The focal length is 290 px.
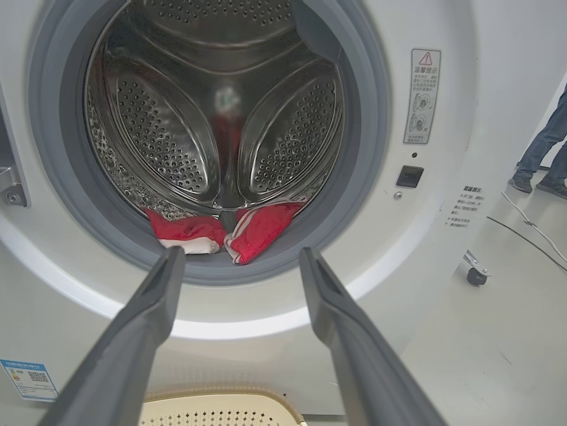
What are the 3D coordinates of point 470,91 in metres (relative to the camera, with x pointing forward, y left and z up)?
(0.256, -0.152, 0.099)

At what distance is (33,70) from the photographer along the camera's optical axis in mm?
204

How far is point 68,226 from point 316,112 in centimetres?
47.2

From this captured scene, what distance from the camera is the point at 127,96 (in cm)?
52.9

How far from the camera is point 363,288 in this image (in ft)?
1.117

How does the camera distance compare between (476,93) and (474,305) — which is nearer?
(476,93)

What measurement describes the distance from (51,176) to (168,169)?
0.363 m

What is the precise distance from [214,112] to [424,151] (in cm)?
39.2

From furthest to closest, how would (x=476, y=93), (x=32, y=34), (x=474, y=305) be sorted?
1. (x=474, y=305)
2. (x=476, y=93)
3. (x=32, y=34)

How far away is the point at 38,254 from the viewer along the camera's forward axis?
0.271 meters

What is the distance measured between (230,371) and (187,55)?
513mm

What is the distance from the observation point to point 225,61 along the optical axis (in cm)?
50.3

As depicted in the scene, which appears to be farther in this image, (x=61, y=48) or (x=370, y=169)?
(x=370, y=169)

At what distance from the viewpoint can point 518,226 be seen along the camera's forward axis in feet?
5.060

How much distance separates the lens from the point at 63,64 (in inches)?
8.21

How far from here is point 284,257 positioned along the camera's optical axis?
31.9cm

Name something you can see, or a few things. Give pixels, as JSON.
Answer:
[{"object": "cable", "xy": [547, 243]}]

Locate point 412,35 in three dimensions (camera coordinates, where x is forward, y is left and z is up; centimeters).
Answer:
(24.1, -10.0, 13.8)
